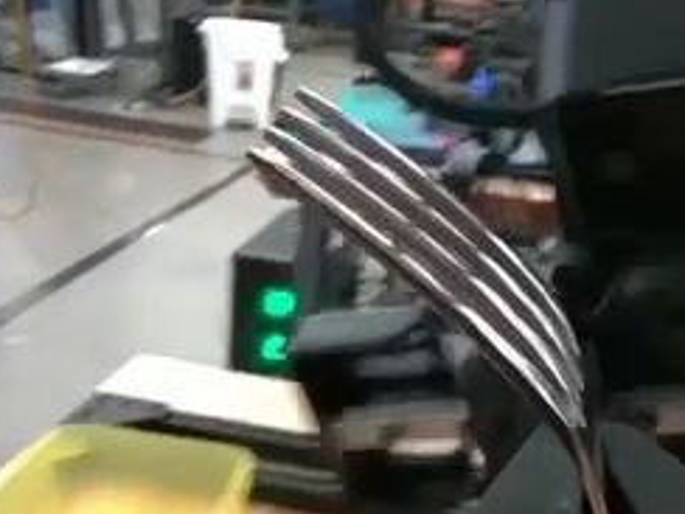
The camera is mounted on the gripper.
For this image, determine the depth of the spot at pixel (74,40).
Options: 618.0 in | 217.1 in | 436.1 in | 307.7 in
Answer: 217.1 in
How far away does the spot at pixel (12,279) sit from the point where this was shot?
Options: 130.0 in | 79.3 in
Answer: 130.0 in
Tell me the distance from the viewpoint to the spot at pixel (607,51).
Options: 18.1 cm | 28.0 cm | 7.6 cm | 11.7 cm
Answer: 18.1 cm
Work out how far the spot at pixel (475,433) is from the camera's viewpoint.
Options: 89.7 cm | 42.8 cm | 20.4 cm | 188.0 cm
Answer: 20.4 cm
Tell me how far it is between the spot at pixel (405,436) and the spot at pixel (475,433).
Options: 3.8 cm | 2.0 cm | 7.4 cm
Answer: 2.0 cm
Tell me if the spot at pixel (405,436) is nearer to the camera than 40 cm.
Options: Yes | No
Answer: Yes
